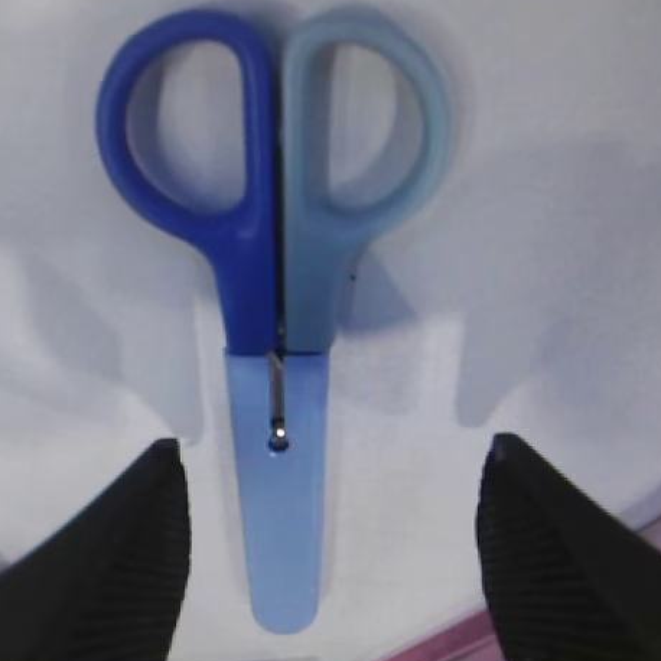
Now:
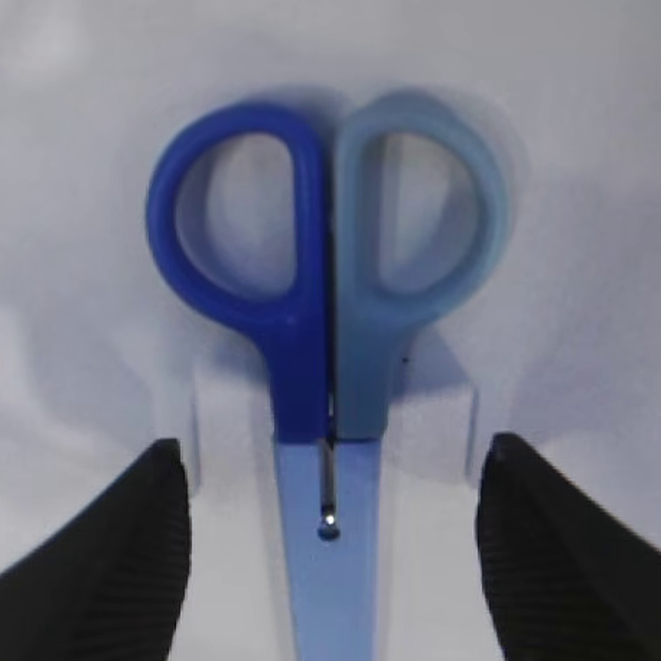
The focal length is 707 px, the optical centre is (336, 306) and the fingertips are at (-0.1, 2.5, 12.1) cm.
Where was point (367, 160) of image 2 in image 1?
[315, 72]
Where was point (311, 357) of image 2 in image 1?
[260, 269]
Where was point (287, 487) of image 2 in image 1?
[238, 399]
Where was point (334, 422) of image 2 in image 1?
[283, 335]
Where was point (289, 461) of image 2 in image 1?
[239, 373]
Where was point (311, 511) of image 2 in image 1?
[261, 423]
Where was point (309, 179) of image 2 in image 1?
[258, 90]
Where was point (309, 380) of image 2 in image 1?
[259, 293]
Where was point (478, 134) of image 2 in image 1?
[424, 50]
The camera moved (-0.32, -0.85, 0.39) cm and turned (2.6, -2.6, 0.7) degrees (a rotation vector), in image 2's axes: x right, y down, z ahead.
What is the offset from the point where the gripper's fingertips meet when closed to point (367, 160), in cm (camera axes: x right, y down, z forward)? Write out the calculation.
In image 1: (315, 72)
Lens distortion: small
Without the rotation = (315, 72) rotated by (-2.6, 2.6, -0.7) degrees = (345, 107)
Disparity in y = 107 - 160 = -53 px
Pixels from centre = 107 - 306 = -199 px
Depth = (focal length · move down - pixels from centre · move ahead) / disparity = (707 · (-0.85) - (-199) · 0.39) / (-53) = (-600.95 - (-77.61)) / (-53) = -523.34 / (-53) = 9.9 cm
Right of the camera = (x - centre x) · depth / focal length = (367 - 336) · 9.9 / 707 = 0.4 cm
Down from the camera = (y - centre y) · depth / focal length = (160 - 306) · 9.9 / 707 = -2.0 cm
Offset = (right, down, depth) - fingertips = (0.4, -2.0, 9.9) - (-0.1, 2.5, 12.1) = (0.5, -4.5, -2.2) cm
Between the fingers? no
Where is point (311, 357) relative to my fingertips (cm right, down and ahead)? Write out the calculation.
In image 1: (260, 269)
Lens distortion: small
Without the rotation = (260, 269) rotated by (-2.6, 2.6, -0.7) degrees = (292, 302)
Disparity in y = 302 - 357 = -55 px
Pixels from centre = 302 - 306 = -4 px
Depth = (focal length · move down - pixels from centre · move ahead) / disparity = (707 · (-0.85) - (-4) · 0.39) / (-55) = (-600.95 - (-1.56)) / (-55) = -599.39 / (-55) = 10.9 cm
Right of the camera = (x - centre x) · depth / focal length = (311 - 336) · 10.9 / 707 = -0.4 cm
Down from the camera = (y - centre y) · depth / focal length = (357 - 306) · 10.9 / 707 = 0.8 cm
Offset = (right, down, depth) - fingertips = (-0.4, 0.8, 10.9) - (-0.1, 2.5, 12.1) = (-0.3, -1.7, -1.2) cm
Between the fingers? no
